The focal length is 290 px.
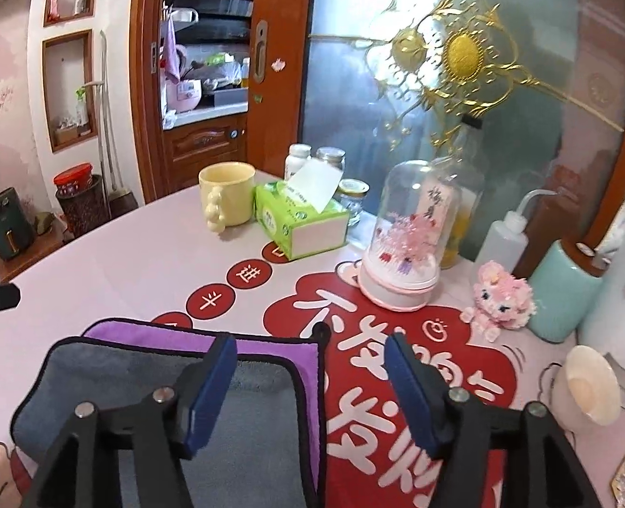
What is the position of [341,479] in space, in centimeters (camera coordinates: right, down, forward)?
(2.4, 18.7, 18.6)

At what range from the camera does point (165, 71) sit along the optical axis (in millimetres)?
936

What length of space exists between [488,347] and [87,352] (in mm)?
480

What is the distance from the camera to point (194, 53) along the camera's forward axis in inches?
55.74

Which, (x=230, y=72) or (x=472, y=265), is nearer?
(x=472, y=265)

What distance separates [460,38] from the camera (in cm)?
32.1

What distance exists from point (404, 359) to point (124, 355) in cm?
28.5

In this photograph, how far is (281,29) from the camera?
48.9 cm

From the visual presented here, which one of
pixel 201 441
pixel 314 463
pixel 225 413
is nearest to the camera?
pixel 201 441

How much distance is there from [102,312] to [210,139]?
1.288m

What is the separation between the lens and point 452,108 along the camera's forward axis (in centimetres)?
39.4

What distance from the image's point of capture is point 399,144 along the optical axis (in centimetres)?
49.8

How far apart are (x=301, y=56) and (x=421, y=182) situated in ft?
1.311

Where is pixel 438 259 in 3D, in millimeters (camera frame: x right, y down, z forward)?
(168, 7, 359)

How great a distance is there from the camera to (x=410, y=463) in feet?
0.648

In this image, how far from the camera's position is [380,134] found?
1.676ft

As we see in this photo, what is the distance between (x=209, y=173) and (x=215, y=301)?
9.25 inches

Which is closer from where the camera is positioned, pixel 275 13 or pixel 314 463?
pixel 314 463

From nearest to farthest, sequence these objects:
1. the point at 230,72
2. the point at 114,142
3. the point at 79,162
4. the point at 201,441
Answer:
1. the point at 201,441
2. the point at 79,162
3. the point at 114,142
4. the point at 230,72

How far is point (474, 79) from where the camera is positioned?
345 mm

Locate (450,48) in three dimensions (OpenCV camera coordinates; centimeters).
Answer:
(22.5, -33.6, 34.3)

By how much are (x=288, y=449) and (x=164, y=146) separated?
1.312m

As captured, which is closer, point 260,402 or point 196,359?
point 260,402
